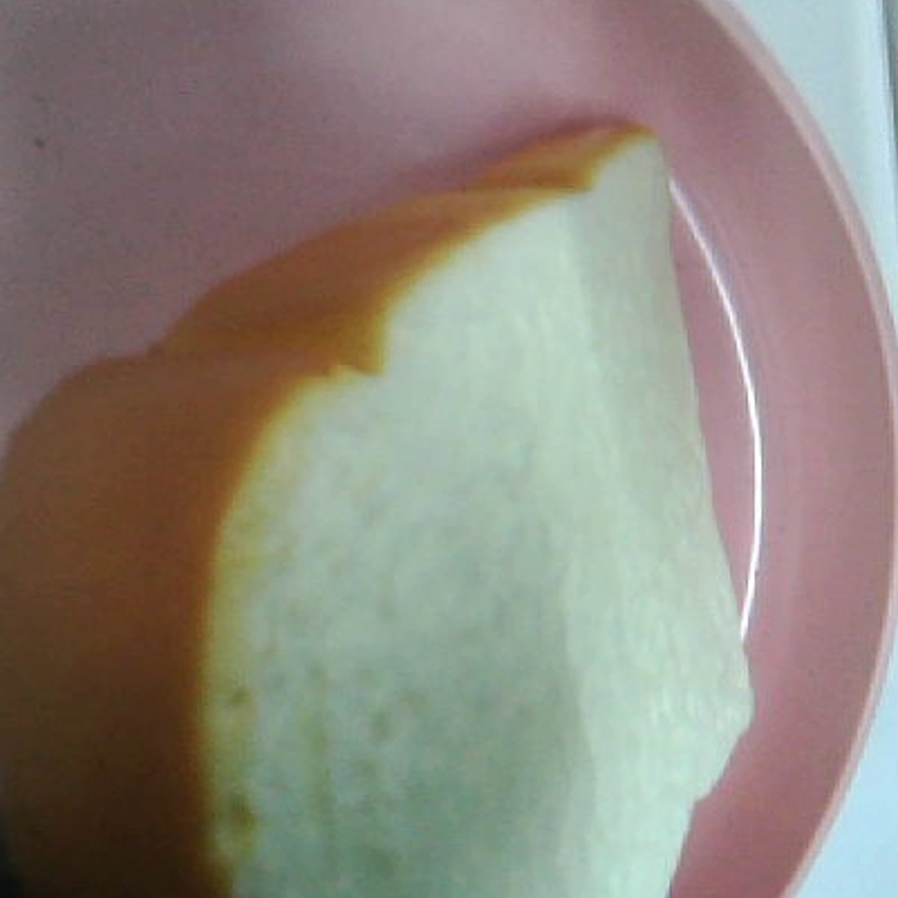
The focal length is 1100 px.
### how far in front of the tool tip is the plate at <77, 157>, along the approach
5.0 cm.

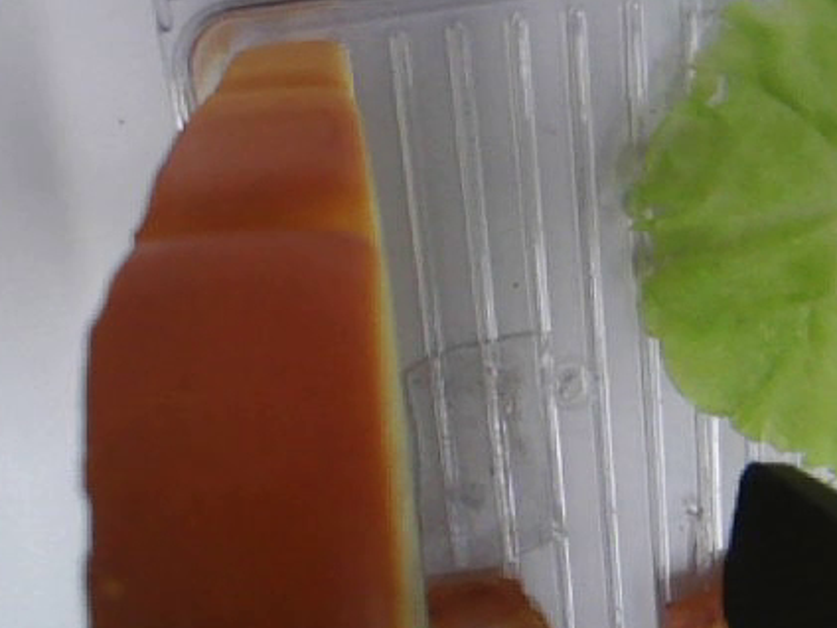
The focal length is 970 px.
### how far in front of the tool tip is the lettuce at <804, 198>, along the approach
6.8 cm.

